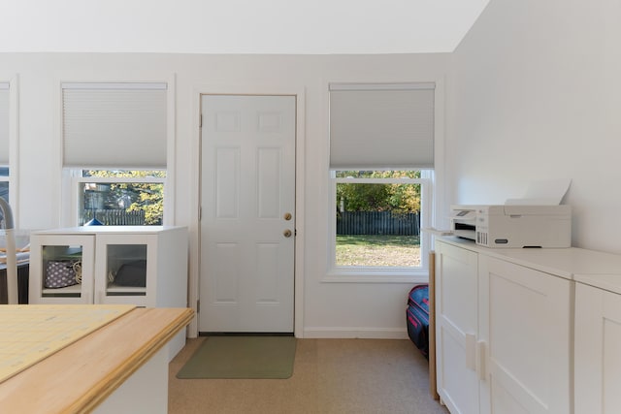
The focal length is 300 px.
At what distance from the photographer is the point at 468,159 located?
2346mm

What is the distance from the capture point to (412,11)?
6.68 ft

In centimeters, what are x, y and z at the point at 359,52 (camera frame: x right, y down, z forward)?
(42, -133, 261)

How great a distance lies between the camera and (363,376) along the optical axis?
6.74ft

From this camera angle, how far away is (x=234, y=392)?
1884 mm

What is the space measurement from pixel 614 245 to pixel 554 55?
0.93 metres

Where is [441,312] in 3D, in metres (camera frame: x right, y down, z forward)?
(0.76, 0.61, 1.75)

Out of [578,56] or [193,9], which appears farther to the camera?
[193,9]

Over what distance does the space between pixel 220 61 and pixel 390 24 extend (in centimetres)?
145

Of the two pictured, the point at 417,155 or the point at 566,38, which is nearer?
the point at 566,38

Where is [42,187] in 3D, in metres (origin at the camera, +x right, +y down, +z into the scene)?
(-2.34, -0.17, 2.63)

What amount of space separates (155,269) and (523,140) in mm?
2438

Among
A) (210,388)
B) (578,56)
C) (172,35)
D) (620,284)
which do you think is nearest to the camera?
(620,284)

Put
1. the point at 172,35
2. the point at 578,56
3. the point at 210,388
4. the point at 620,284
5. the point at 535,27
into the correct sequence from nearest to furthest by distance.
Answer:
the point at 620,284 → the point at 578,56 → the point at 535,27 → the point at 210,388 → the point at 172,35

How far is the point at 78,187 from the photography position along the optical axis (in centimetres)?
273

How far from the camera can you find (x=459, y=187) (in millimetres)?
2494

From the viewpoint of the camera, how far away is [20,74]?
2.61 metres

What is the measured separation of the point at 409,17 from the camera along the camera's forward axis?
2.11m

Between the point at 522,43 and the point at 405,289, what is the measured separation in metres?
1.93

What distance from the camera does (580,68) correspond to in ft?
4.30

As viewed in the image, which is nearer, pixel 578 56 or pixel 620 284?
pixel 620 284

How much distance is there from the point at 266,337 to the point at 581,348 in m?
2.28

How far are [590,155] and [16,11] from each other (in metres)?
3.49
